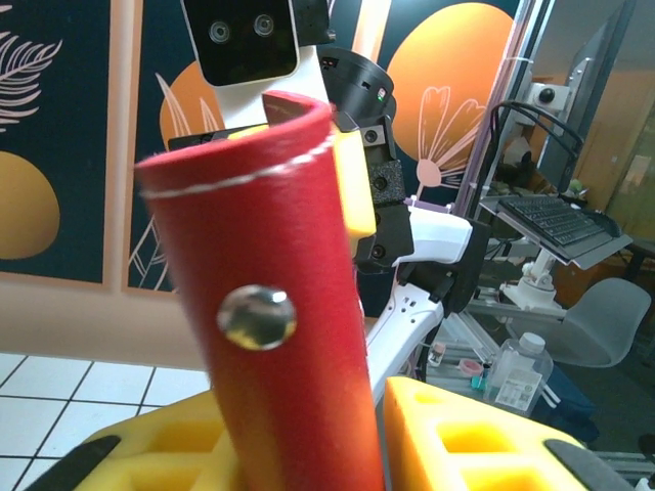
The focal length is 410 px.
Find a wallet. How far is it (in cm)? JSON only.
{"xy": [267, 308], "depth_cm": 4.7}
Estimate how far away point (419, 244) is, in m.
0.413
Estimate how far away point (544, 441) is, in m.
0.062
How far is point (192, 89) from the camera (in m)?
0.616
